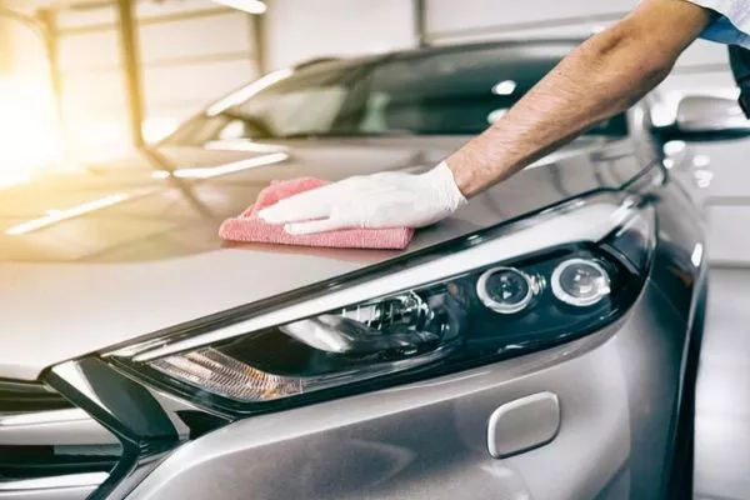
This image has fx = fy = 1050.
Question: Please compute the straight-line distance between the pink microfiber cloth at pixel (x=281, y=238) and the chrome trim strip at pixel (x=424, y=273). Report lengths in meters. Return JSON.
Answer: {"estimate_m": 0.185}

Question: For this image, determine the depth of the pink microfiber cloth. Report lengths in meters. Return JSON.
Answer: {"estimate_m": 1.211}

